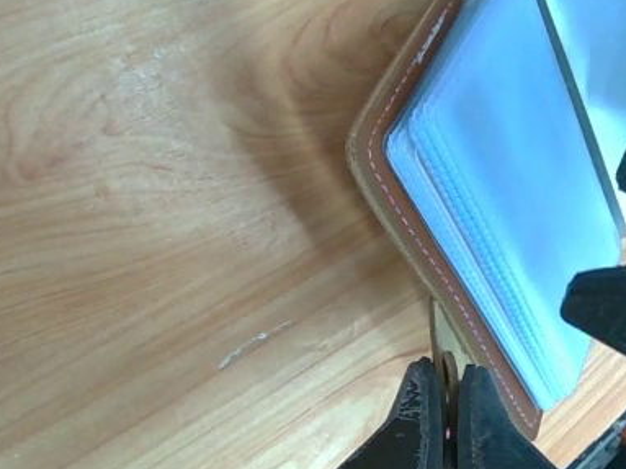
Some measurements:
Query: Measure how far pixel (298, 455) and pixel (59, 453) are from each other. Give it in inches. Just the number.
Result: 2.2
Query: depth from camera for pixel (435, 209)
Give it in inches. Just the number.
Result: 5.6
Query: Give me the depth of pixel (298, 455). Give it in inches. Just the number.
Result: 7.0
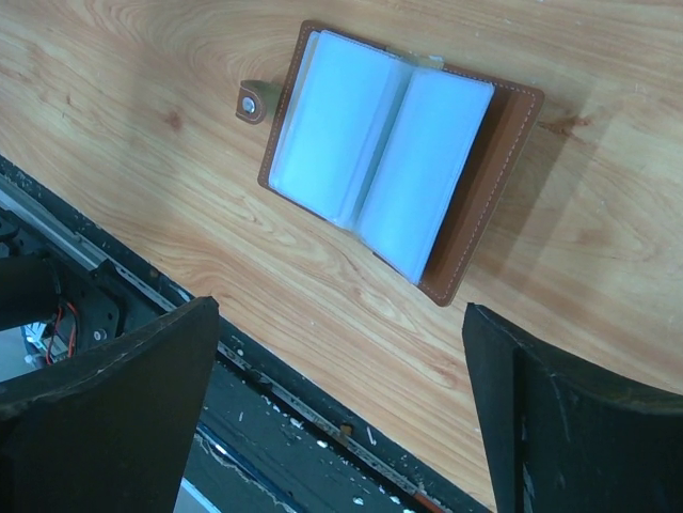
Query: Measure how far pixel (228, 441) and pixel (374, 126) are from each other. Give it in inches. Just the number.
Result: 10.3
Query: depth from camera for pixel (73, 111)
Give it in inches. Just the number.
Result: 15.5
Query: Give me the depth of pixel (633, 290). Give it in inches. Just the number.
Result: 8.0
